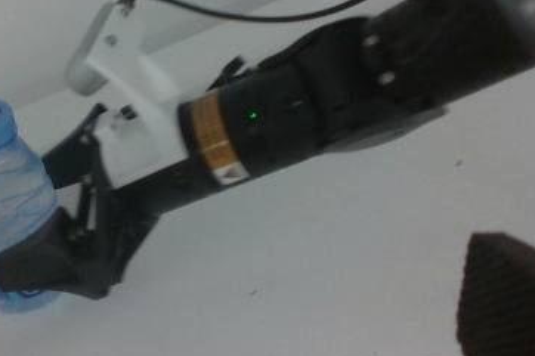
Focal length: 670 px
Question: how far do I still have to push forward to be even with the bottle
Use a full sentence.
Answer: Ignoring sideways offset, the bottle is ahead of the fingertips along the approach axis by 27.4 cm.

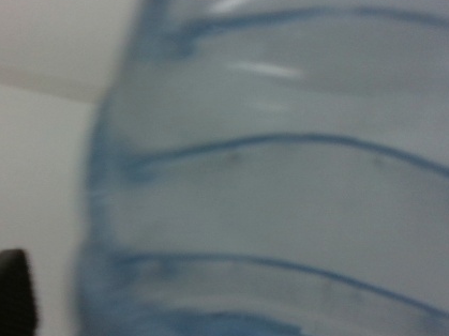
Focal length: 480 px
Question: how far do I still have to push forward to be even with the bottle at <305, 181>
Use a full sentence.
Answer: Ignoring sideways offset, the bottle at <305, 181> is ahead of the fingertips along the approach axis by 13.2 cm.

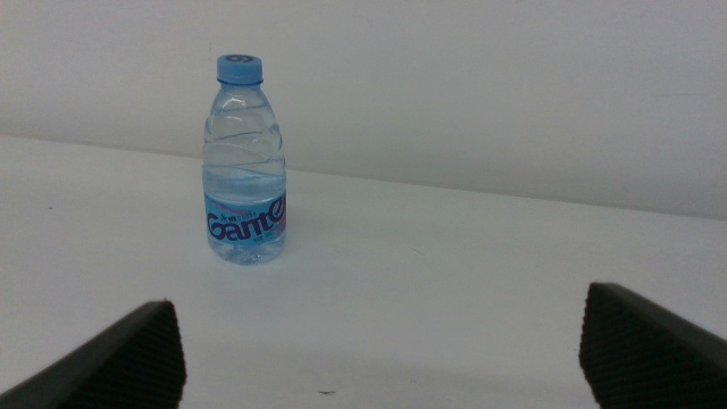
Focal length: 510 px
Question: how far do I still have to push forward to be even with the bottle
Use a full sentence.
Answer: Ignoring sideways offset, the bottle is ahead of the fingertips along the approach axis by 27.0 cm.

